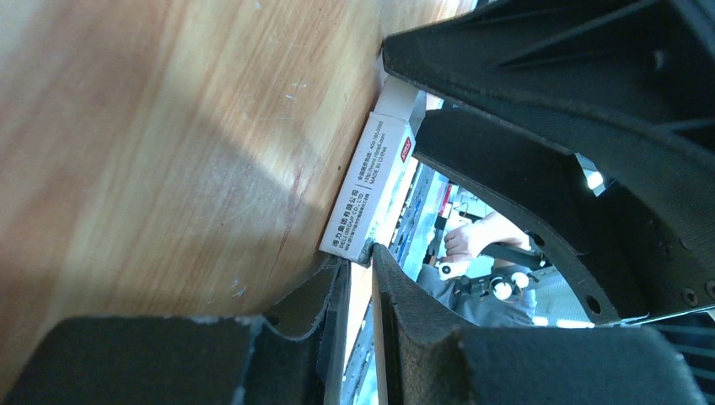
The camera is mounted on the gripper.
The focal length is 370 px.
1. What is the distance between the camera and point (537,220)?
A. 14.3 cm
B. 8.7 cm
A.
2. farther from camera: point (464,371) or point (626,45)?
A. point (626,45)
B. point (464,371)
A.
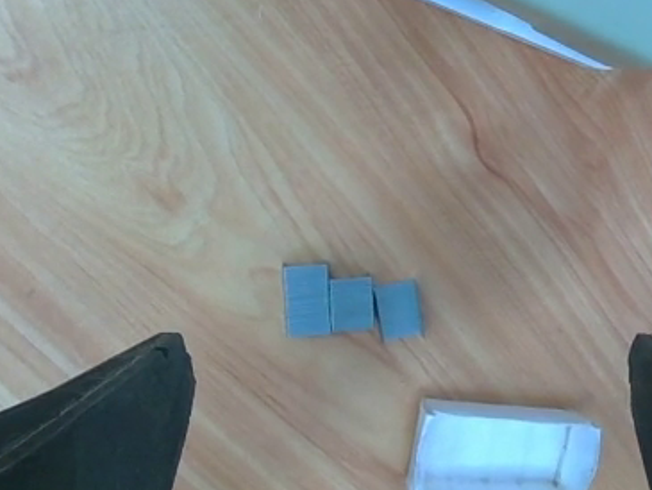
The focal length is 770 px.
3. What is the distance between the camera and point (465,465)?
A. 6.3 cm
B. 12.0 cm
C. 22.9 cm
C.
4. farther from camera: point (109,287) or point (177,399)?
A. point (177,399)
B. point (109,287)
B.
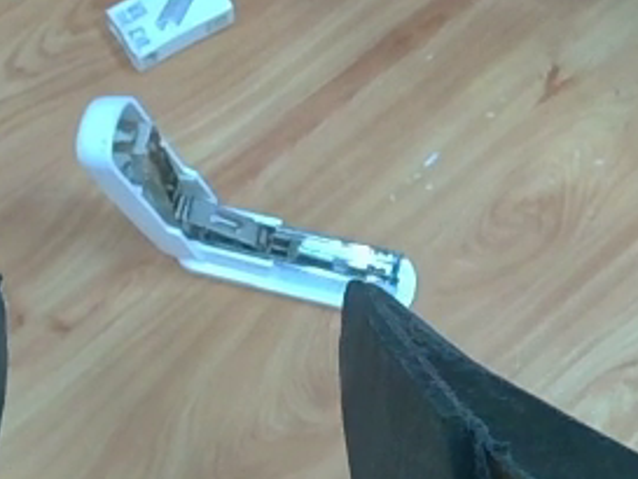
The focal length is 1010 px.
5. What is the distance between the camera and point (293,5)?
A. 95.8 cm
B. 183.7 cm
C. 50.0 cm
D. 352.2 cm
C.
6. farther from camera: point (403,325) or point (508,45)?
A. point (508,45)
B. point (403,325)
A.
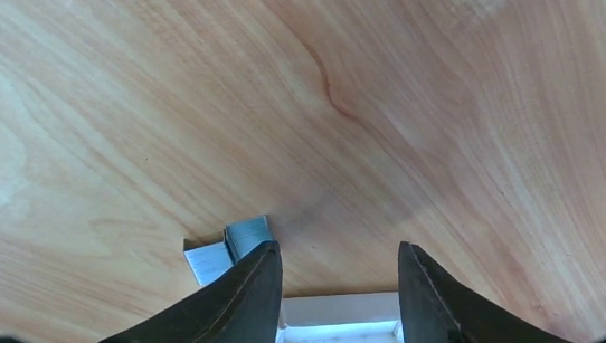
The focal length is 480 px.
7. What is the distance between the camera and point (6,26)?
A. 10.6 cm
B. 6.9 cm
A.
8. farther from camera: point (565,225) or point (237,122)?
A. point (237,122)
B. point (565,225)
B.
